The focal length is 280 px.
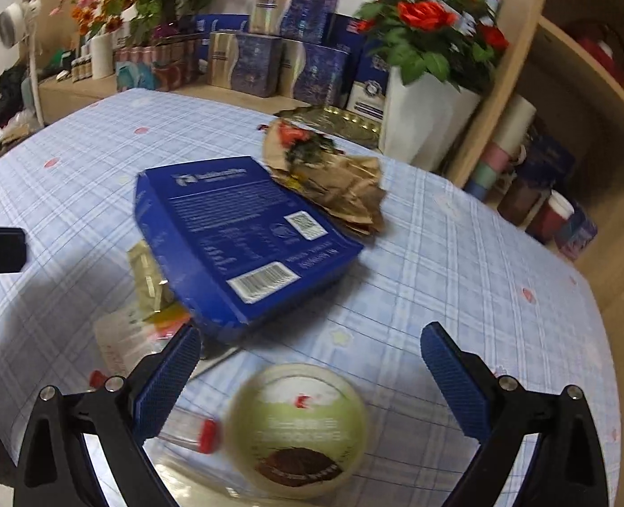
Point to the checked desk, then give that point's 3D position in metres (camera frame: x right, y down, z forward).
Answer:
(468, 254), at (0.193, 0.002, 0.302)

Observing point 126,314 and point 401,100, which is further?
point 401,100

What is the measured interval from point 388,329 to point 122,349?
196mm

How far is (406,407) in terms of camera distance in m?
0.165

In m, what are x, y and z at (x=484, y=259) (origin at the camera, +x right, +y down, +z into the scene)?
(0.222, 0.008, 0.306)

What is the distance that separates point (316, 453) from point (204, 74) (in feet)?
3.068

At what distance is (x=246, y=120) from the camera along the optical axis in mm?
422

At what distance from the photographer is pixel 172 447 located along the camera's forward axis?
0.379ft

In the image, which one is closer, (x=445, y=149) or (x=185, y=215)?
(x=185, y=215)

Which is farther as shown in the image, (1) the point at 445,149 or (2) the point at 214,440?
(1) the point at 445,149

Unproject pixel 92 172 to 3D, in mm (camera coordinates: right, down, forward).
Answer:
(-279, -102, 256)

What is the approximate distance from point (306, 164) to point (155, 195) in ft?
0.387

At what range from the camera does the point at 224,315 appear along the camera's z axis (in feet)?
0.430

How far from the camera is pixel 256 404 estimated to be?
13.4 centimetres

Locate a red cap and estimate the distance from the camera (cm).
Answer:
(208,436), 12.2 cm

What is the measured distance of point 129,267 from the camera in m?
0.189

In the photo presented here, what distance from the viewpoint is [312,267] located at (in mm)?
174

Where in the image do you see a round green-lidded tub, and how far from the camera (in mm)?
[296, 429], 128 mm

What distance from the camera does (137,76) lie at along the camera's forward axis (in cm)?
51.0

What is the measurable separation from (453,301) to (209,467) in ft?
0.813
